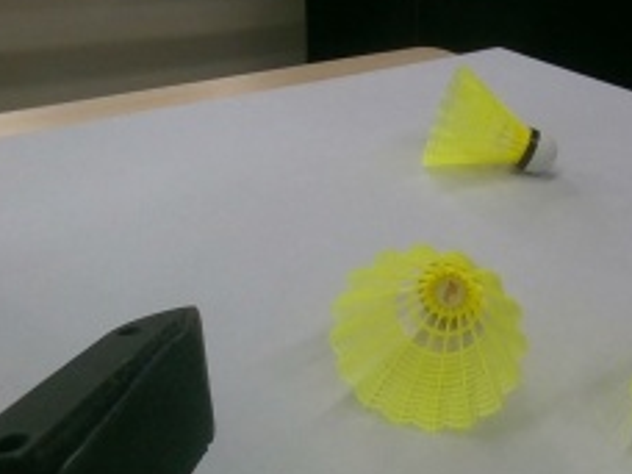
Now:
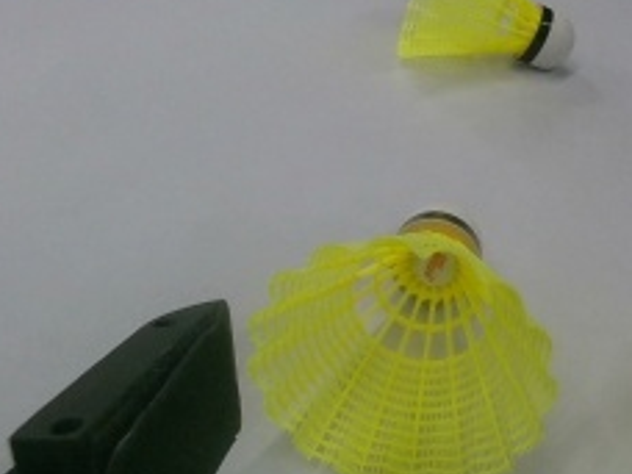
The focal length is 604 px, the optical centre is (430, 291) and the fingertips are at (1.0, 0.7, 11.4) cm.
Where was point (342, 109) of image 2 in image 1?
[381, 201]
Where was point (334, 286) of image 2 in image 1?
[382, 294]
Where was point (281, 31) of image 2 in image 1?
[334, 150]
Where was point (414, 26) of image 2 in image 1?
[435, 143]
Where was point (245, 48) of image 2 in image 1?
[307, 162]
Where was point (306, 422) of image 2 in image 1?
[363, 385]
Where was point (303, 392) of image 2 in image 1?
[364, 363]
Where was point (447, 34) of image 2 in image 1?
[460, 148]
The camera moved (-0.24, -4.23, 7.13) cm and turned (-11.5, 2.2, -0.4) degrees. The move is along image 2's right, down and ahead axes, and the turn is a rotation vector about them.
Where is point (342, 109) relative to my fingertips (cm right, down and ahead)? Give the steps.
Match in image 1: (381, 201)
Lens distortion: small
With the camera's turn undone = (381, 201) rotated by (11.5, -2.2, 0.4) degrees = (355, 70)
Parallax in y = 70 - 109 = -39 px
Pixels from centre = 70 - 291 = -221 px
Depth = (focal length * move down - pixels from centre * move ahead) / parallax = (604 * (-4.23) - (-221) * 7.13) / (-39) = (-2554.92 - (-1575.73)) / (-39) = -979.19 / (-39) = 25.1 cm
Right of the camera = (x - centre x) * depth / focal length = (342 - 430) * 25.1 / 604 = -3.7 cm
Down from the camera = (y - centre y) * depth / focal length = (109 - 291) * 25.1 / 604 = -7.6 cm
From the fingertips = (right, down, depth) - fingertips = (-3.7, -7.6, 25.1) - (1.0, 0.7, 11.4) = (-4.7, -8.3, 13.7) cm
Between the fingers? no
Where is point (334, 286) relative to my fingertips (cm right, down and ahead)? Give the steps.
Match in image 1: (382, 294)
Lens distortion: small
With the camera's turn undone = (382, 294) rotated by (11.5, -2.2, 0.4) degrees = (358, 171)
Parallax in y = 171 - 286 = -115 px
Pixels from centre = 171 - 291 = -120 px
Depth = (focal length * move down - pixels from centre * move ahead) / parallax = (604 * (-4.23) - (-120) * 7.13) / (-115) = (-2554.92 - (-855.6)) / (-115) = -1699.32 / (-115) = 14.8 cm
Right of the camera = (x - centre x) * depth / focal length = (334 - 430) * 14.8 / 604 = -2.4 cm
Down from the camera = (y - centre y) * depth / focal length = (286 - 291) * 14.8 / 604 = -0.1 cm
From the fingertips = (right, down, depth) - fingertips = (-2.4, -0.1, 14.8) - (1.0, 0.7, 11.4) = (-3.4, -0.8, 3.4) cm
Between the fingers? no
